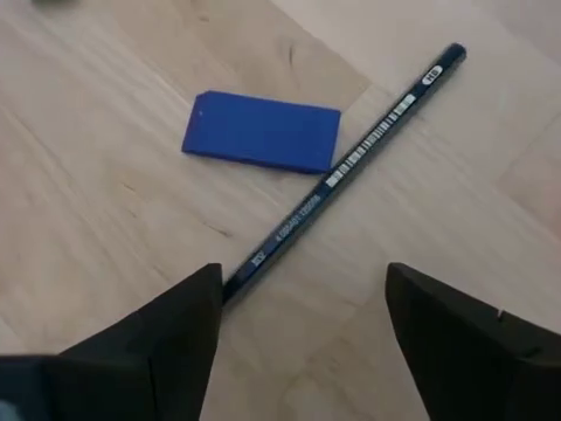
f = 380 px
Prompt: Determine whether the surface at <189, 35> is positioned at a distance of less than 20 cm from the camera.
Response: yes

Prompt: Say whether the surface at <283, 89> is located less than 6.2 cm from the camera that shot this.
Response: no

Prompt: If I drew a straight line from the surface at <526, 183> to the surface at <406, 60>, how long would it be, in cm?
Response: 5.6 cm

Prompt: Tell me how far into the scene the surface at <406, 60> sits, measured from the camera. Measure in cm.
Response: 13.1 cm

Prompt: distance from camera to the surface at <251, 402>, in cm?
Response: 11.0 cm

